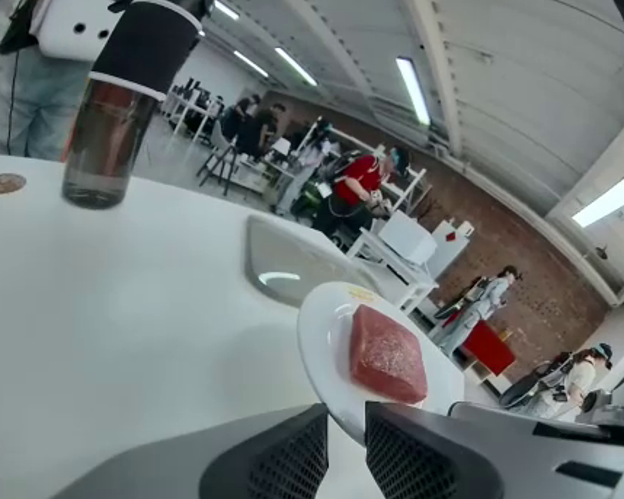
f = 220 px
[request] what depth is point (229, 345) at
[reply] roughly 0.18 meters
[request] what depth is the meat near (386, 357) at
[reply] roughly 0.12 meters
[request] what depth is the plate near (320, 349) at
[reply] roughly 0.12 meters
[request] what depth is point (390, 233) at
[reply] roughly 1.52 meters
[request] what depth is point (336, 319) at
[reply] roughly 0.14 meters
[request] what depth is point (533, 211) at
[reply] roughly 2.37 meters
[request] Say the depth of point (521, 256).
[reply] roughly 2.57 meters
